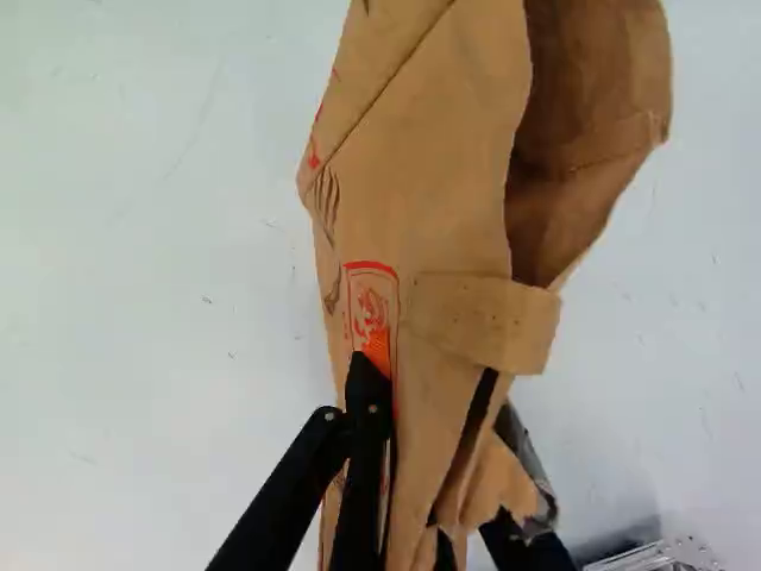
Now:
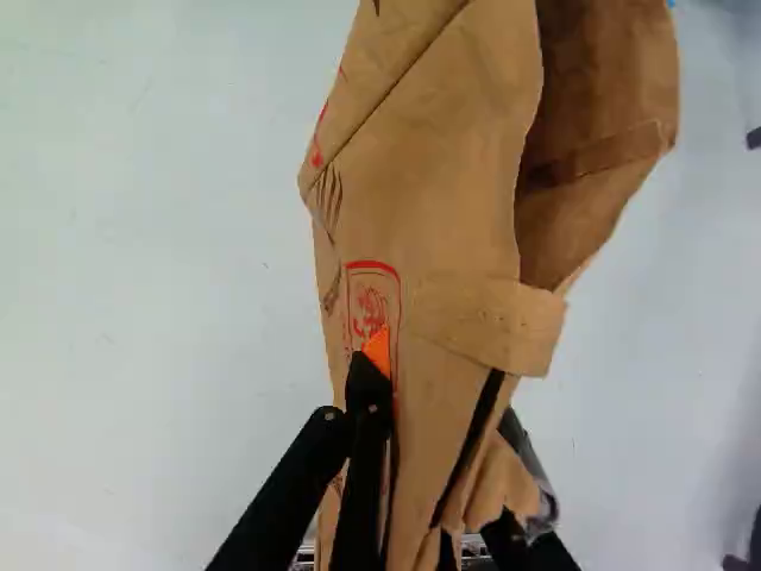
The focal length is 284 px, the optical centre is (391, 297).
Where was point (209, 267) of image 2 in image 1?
[141, 331]
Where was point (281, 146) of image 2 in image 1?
[149, 121]
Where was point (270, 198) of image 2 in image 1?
[169, 203]
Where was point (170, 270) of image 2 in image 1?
[101, 355]
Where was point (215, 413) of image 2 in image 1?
[238, 504]
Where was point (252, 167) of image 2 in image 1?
[127, 170]
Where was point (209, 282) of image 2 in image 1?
[151, 351]
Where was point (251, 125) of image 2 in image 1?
[99, 111]
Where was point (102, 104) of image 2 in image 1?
out of view
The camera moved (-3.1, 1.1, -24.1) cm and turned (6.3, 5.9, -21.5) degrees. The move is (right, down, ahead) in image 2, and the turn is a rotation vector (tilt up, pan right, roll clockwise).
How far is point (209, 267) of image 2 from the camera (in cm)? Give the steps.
Match in image 1: (141, 331)
Lens distortion: small
Without the rotation = (141, 331) rotated by (-6.3, -5.9, 21.5) degrees = (84, 257)
Disparity in x = 84 - 209 = -125 px
Pixels from centre = 84 - 391 = -307 px
Depth = (focal length · move right - pixels from centre · move ahead) / disparity = (284 · (-3.1) - (-307) · (-24.1)) / (-125) = (-880.4 - 7398.7) / (-125) = -8279.1 / (-125) = 66.2 cm
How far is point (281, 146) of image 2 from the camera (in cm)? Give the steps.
Match in image 1: (149, 121)
Lens distortion: small
Without the rotation = (149, 121) rotated by (-6.3, -5.9, 21.5) degrees = (196, 69)
Disparity in x = 196 - 281 = -85 px
Pixels from centre = 196 - 391 = -195 px
Depth = (focal length · move right - pixels from centre · move ahead) / disparity = (284 · (-3.1) - (-195) · (-24.1)) / (-85) = (-880.4 - 4699.5) / (-85) = -5579.9 / (-85) = 65.6 cm
